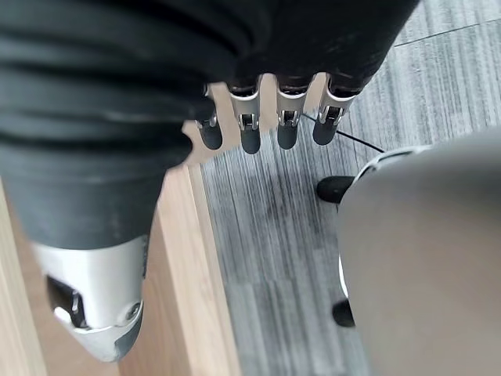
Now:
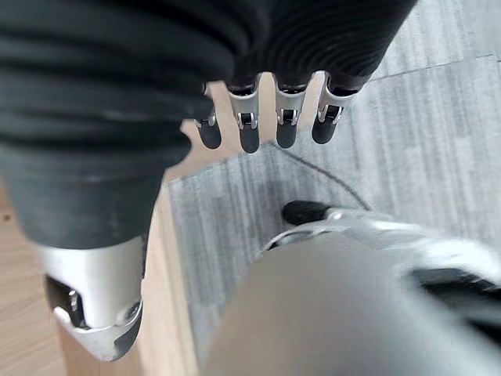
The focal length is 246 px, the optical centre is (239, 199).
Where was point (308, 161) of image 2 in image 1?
[344, 133]
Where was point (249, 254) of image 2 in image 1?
[283, 233]
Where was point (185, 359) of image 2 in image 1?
[225, 335]
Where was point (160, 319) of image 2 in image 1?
[200, 298]
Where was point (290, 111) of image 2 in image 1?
on the gripper
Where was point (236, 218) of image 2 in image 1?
[268, 197]
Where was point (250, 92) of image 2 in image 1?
on the gripper
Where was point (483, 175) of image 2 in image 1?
out of view
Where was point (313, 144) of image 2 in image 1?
[349, 115]
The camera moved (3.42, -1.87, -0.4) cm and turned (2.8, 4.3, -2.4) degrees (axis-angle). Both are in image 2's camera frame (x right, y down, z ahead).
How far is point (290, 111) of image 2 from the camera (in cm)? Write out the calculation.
Same point in image 1: it moves with the camera, so can't triangulate
Depth by eye: about 15.6 cm
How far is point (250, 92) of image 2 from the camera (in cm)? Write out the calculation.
Same point in image 1: it moves with the camera, so can't triangulate
Depth by eye: about 13.2 cm
